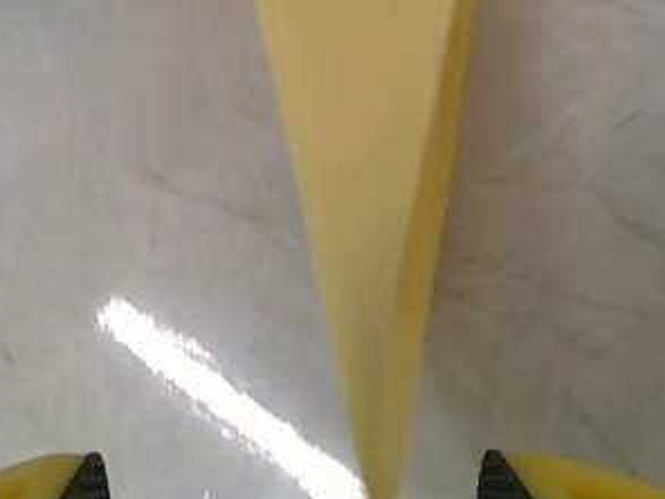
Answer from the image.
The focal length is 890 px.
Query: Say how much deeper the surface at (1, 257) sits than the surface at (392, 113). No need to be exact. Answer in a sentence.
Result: Taking the surface at (392, 113) as the reference, the surface at (1, 257) is farther away by 0.03 m.
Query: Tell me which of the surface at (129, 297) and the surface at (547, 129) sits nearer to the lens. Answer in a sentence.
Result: Measured from the camera, the closer of the surface at (129, 297) and the surface at (547, 129) is the surface at (547, 129).
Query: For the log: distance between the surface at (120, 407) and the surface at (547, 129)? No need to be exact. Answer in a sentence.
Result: In the real scene, the surface at (120, 407) and the surface at (547, 129) are separated by 0.09 m, point to point.
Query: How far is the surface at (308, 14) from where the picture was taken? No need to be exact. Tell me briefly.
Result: The surface at (308, 14) is at a depth of 0.14 m.
